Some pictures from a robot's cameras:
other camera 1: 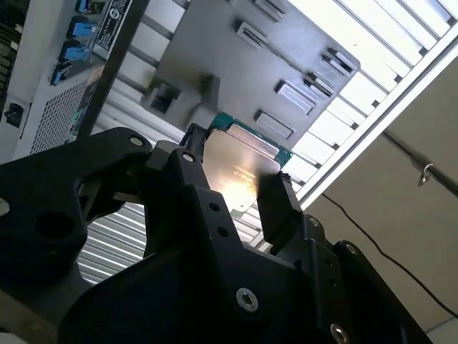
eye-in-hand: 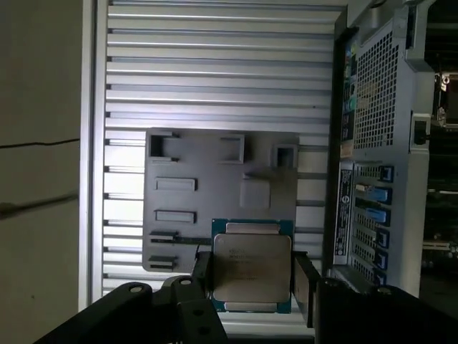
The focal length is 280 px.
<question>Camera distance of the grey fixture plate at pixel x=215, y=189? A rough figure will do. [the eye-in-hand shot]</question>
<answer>403 millimetres</answer>
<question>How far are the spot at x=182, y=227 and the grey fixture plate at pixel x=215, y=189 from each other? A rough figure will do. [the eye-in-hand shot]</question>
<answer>72 millimetres</answer>
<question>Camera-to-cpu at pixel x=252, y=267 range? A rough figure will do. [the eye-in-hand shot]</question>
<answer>156 millimetres</answer>
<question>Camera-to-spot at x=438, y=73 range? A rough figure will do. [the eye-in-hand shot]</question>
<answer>375 millimetres</answer>
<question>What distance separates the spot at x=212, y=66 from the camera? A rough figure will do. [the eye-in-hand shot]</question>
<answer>403 millimetres</answer>
